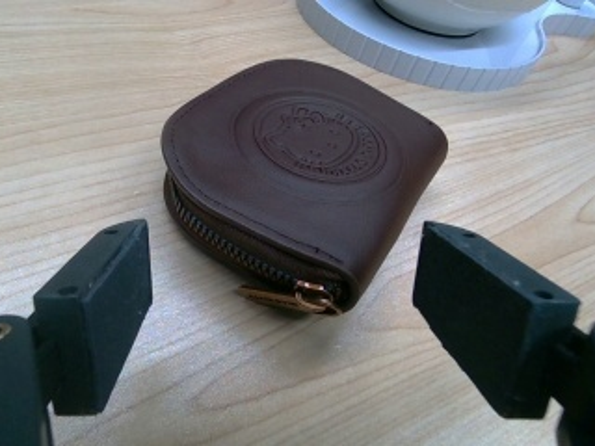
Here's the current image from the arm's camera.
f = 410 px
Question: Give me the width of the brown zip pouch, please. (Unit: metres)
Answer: 0.085

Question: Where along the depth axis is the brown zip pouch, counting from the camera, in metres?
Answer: 0.138

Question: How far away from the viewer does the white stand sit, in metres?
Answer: 0.236

